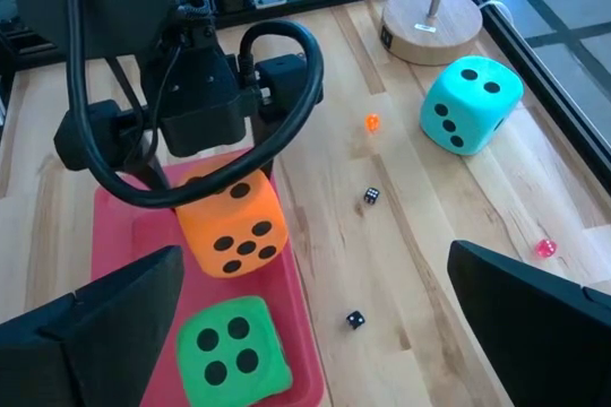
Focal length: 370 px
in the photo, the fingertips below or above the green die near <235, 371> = Above
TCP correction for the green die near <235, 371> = Left by 5 centimeters / down by 16 centimeters
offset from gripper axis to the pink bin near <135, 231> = Left by 19 centimeters / down by 13 centimeters
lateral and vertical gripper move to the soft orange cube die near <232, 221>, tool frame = Left by 5 centimeters / down by 6 centimeters
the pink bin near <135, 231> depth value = 43 centimeters
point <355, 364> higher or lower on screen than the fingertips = Lower
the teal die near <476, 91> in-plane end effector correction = Right by 19 centimeters / up by 3 centimeters
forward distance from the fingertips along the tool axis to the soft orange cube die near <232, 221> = 16 centimeters
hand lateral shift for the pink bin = Left by 19 centimeters
